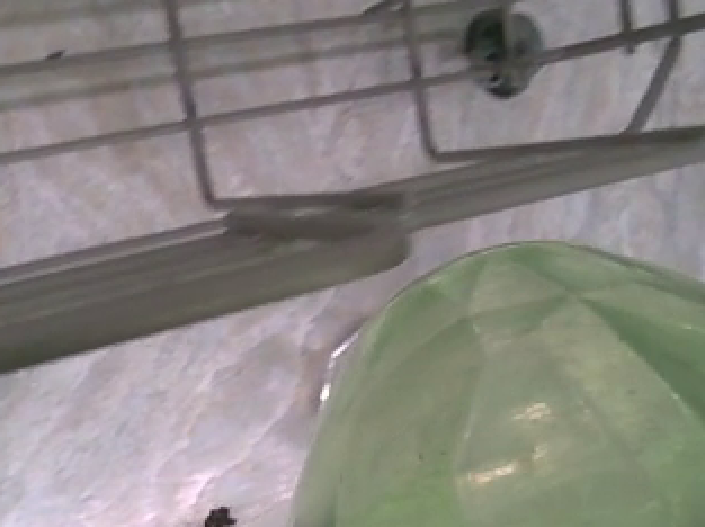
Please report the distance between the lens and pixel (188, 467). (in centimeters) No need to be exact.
Close to 33 centimeters.
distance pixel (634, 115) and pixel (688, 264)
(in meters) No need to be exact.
My estimate is 0.08 meters.
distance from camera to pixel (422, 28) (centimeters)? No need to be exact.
That's 37 centimeters.
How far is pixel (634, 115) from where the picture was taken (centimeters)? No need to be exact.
Pixel (634, 115) sits about 42 centimeters away.
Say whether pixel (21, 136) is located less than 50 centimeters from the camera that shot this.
Yes.
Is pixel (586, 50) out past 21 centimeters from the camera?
Yes.
